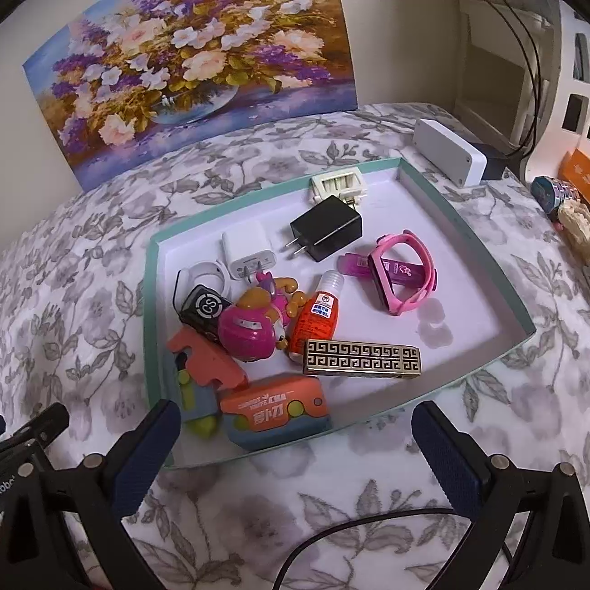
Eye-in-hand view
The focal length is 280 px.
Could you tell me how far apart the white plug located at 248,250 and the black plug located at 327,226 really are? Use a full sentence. The estimated distance from the black plug located at 327,226 to the white plug located at 248,250 is 7cm.
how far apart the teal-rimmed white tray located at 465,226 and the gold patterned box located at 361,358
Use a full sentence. Going straight from the teal-rimmed white tray to the gold patterned box located at 361,358 covers 16cm.
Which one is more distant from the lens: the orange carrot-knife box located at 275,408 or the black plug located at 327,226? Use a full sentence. Between the orange carrot-knife box located at 275,408 and the black plug located at 327,226, the one lying at greater depth is the black plug.
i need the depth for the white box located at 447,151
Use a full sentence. The z-distance from the camera to the white box located at 447,151 is 25cm.
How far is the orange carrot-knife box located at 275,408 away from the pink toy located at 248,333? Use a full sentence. The real-world distance between the orange carrot-knife box located at 275,408 and the pink toy is approximately 5cm.
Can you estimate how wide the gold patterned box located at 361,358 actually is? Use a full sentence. The estimated width of the gold patterned box located at 361,358 is 2cm.
